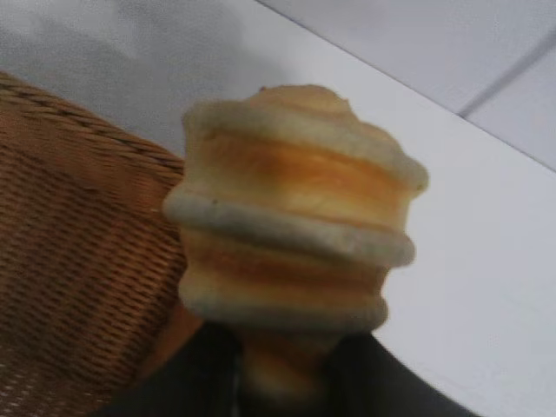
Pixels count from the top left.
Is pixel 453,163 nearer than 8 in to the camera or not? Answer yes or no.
no
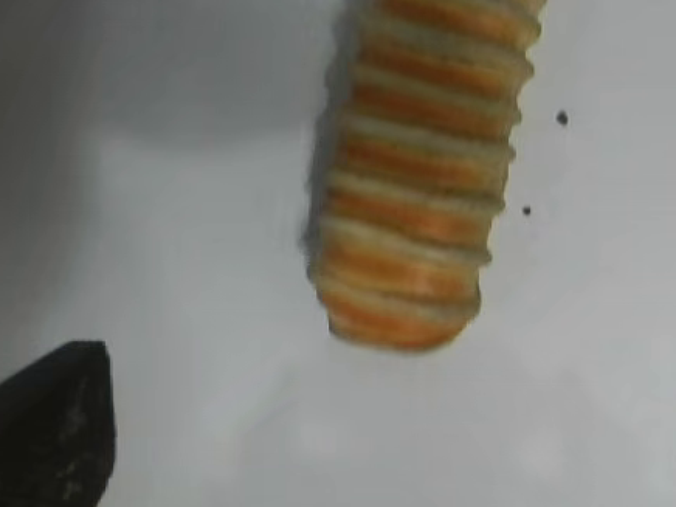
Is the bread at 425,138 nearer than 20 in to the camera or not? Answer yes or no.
yes
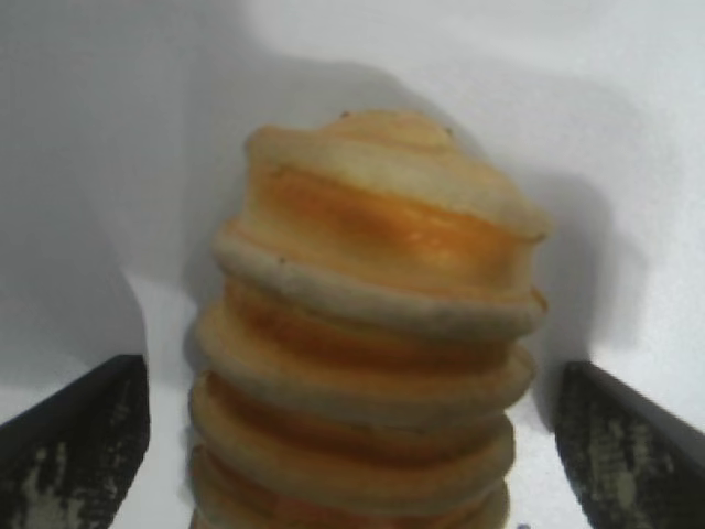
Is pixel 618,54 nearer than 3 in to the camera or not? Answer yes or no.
no
